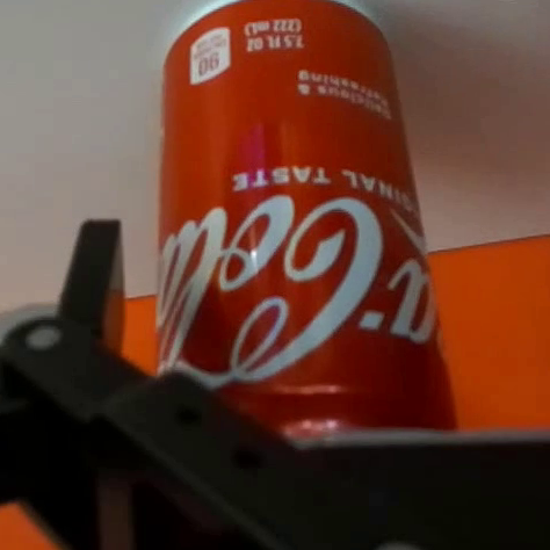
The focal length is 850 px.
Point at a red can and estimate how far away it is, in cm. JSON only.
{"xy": [294, 280], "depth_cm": 14.8}
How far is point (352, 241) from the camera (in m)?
0.153
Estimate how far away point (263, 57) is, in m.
0.177
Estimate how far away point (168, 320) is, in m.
0.161
